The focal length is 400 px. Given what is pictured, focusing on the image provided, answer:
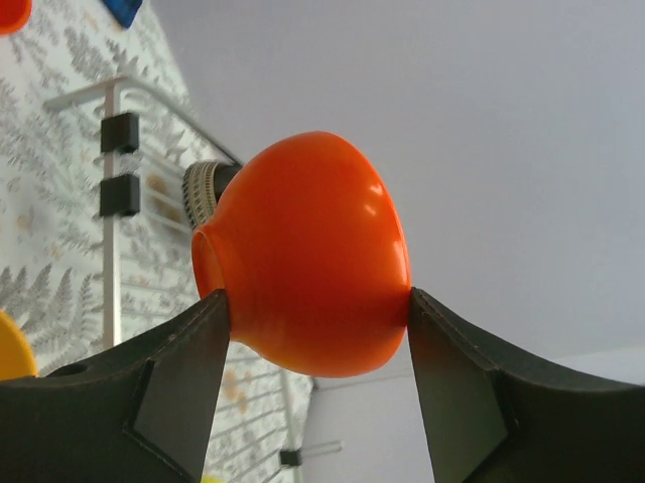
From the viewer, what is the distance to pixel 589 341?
723mm

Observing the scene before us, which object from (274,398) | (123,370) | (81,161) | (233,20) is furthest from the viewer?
(274,398)

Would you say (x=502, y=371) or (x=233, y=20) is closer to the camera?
(x=502, y=371)

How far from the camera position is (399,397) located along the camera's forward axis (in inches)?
30.58

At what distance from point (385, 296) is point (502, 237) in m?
0.59

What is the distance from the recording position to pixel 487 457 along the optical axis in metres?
0.07

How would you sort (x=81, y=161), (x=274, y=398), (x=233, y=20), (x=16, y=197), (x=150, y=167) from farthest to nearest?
1. (x=274, y=398)
2. (x=233, y=20)
3. (x=150, y=167)
4. (x=81, y=161)
5. (x=16, y=197)

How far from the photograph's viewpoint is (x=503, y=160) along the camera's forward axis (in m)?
0.59

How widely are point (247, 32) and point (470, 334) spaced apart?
0.58m

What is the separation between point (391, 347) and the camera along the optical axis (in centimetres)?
14.8

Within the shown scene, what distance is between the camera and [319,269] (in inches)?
5.25

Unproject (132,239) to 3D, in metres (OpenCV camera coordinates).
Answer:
(-0.193, -0.006, 0.399)

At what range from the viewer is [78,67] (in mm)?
379

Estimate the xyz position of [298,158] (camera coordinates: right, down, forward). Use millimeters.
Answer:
(-9, -32, 146)

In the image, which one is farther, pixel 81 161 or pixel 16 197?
pixel 81 161

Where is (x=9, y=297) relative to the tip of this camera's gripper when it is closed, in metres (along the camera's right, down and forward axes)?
(-0.214, 0.016, 0.120)

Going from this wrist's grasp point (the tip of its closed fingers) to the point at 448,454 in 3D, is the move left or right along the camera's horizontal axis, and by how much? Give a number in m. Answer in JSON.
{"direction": "right", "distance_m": 0.033}

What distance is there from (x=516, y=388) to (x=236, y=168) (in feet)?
1.40

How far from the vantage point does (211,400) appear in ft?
0.39

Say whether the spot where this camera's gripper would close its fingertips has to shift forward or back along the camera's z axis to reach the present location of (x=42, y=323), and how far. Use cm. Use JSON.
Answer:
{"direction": "forward", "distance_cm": 13.8}

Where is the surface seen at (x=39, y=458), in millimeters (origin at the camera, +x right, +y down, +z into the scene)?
(-38, 28, 52)

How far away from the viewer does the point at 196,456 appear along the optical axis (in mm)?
105

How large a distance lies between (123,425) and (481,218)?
649mm

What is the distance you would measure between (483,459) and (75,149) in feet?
1.30

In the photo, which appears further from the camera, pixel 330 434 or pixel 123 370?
pixel 330 434

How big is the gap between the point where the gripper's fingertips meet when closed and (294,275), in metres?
0.02

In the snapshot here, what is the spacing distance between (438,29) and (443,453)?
0.56 meters
